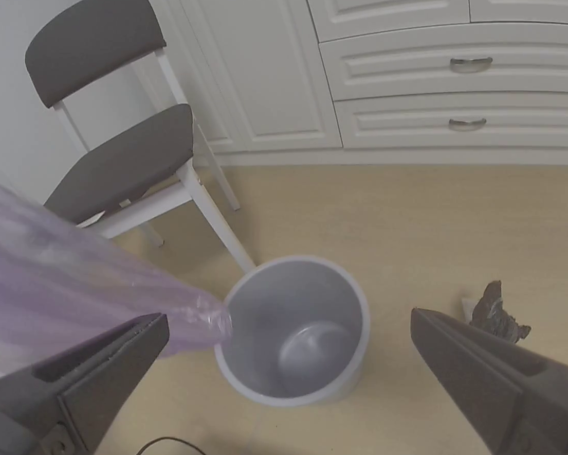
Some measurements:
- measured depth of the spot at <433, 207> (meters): 0.700
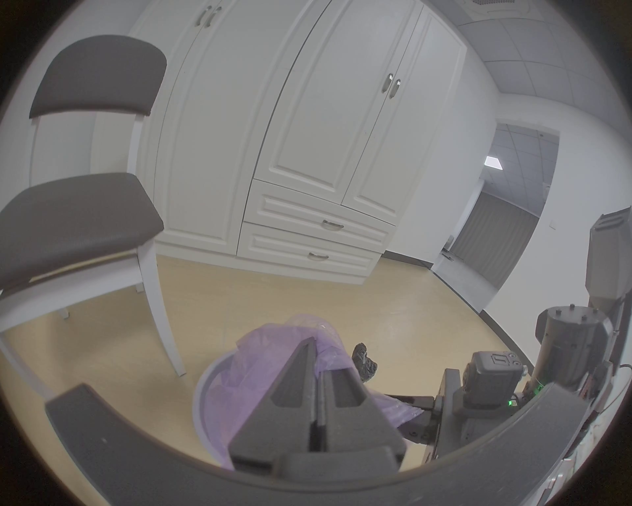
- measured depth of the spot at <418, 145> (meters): 0.690
